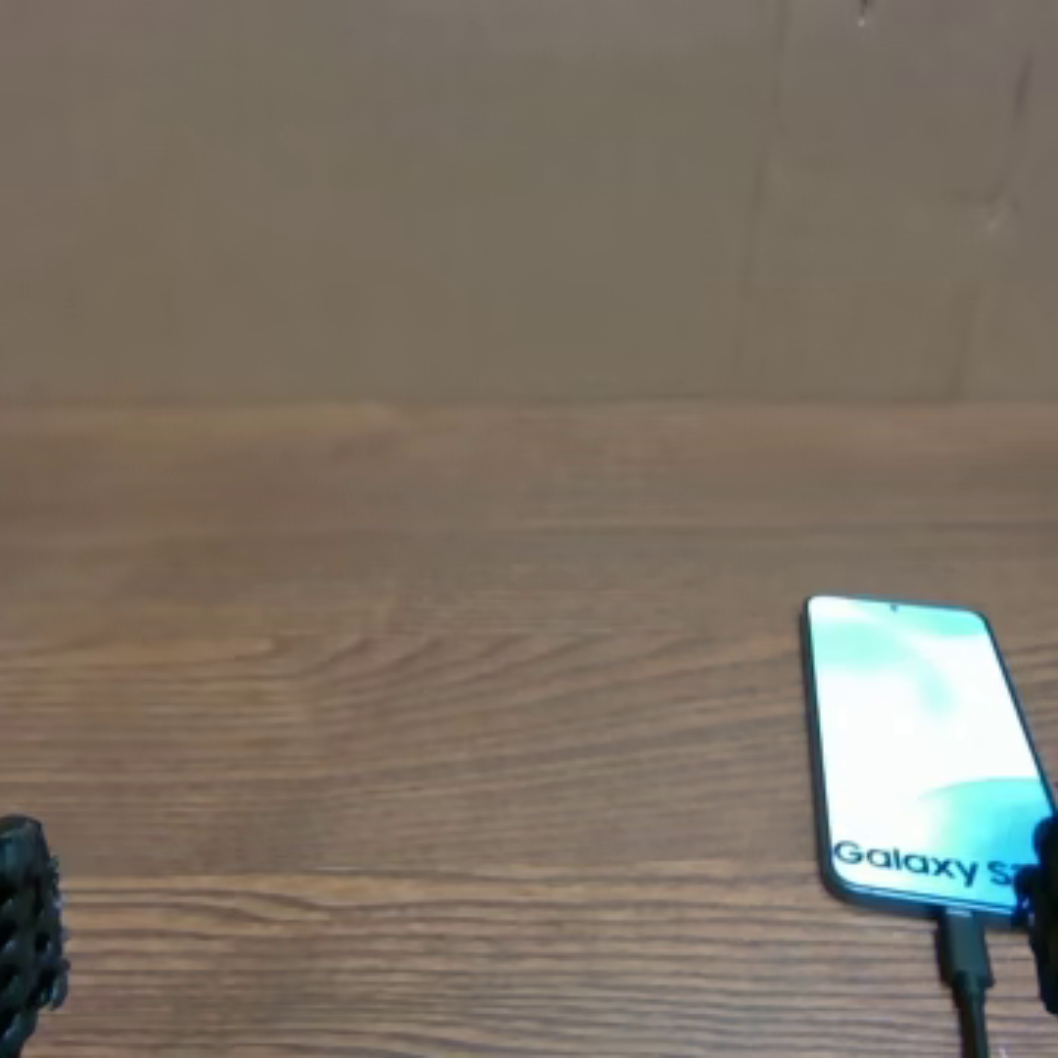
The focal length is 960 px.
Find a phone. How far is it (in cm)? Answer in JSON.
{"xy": [924, 762], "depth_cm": 32.8}
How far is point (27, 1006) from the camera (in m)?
0.088
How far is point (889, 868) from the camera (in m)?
0.290
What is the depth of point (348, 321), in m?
0.599
